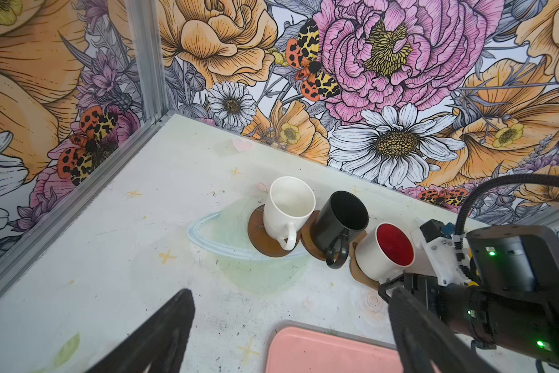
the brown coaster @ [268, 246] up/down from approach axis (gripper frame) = Down: 8 inches
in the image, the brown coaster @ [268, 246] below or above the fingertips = Above
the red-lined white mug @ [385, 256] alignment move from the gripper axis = Right: 7 inches, down: 8 inches
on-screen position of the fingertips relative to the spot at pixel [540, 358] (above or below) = Above
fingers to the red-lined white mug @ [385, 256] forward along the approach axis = 9 inches
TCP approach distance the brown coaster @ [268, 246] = 10 inches
